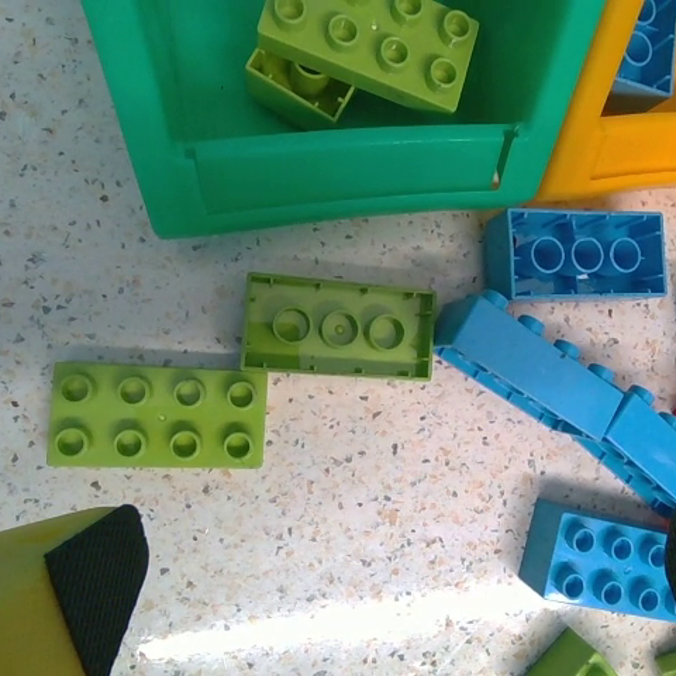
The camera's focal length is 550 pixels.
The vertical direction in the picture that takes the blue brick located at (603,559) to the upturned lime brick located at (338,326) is up.
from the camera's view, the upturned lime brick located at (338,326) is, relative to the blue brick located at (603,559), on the left.
